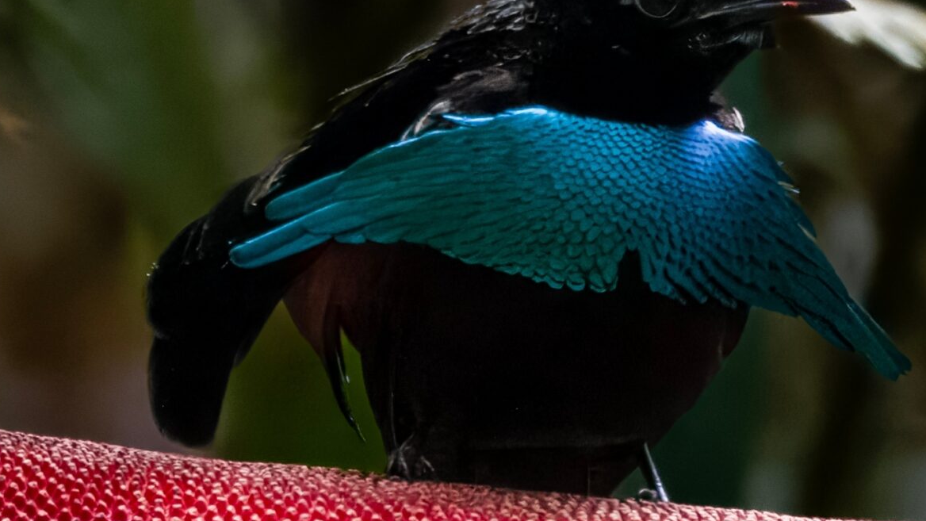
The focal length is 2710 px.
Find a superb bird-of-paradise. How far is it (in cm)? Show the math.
Location: (526, 225)
Opposite edges: (154, 408), (848, 6)
Span in the image = √((848 - 154)² + (408 - 6)²) = 802 px
Real span ≈ 19.4 cm
Depth = focal length × real span / span in the image = 2710 × 19.4 / 802 = 65.6 cm
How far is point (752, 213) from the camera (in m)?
0.661
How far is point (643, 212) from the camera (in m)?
0.644
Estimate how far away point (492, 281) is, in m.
0.640
